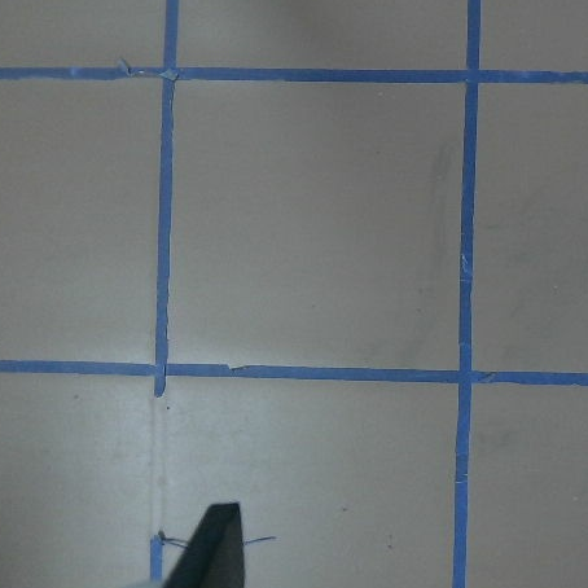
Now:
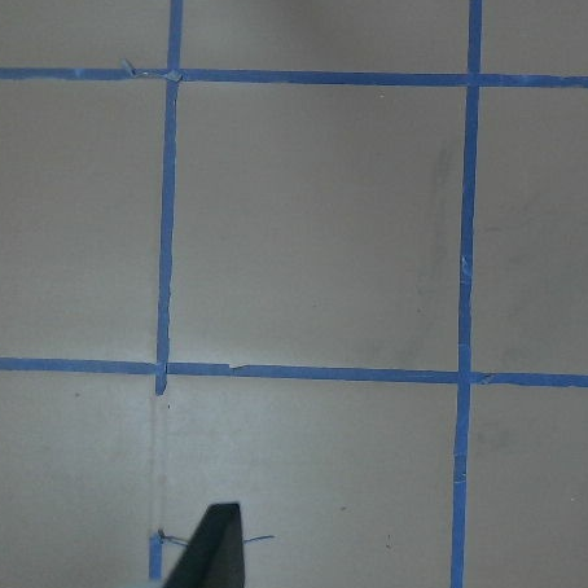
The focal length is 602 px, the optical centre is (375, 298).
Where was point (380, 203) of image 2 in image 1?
[379, 202]
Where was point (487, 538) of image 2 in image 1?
[489, 537]
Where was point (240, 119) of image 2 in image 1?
[237, 118]
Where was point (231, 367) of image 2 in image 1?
[230, 367]
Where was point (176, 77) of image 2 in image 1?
[173, 75]
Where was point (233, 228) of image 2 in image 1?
[231, 228]
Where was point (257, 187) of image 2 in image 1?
[255, 186]
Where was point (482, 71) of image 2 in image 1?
[481, 68]
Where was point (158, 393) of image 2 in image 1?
[157, 394]
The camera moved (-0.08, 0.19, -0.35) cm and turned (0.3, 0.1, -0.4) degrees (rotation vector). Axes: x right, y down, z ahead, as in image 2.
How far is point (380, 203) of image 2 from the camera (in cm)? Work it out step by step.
Match in image 1: (379, 202)
Lens distortion: small
Without the rotation = (379, 202) rotated by (-0.3, -0.1, 0.4) degrees = (379, 205)
Shift in y = 205 - 203 = 2 px, too small to triangulate
Estimated depth ≈ 48.3 cm
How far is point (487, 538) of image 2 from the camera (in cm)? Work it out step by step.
Match in image 1: (489, 537)
Lens distortion: small
Without the rotation = (489, 537) rotated by (-0.3, -0.1, 0.4) degrees = (486, 541)
Shift in y = 541 - 538 = 3 px, too small to triangulate
Estimated depth ≈ 48.6 cm
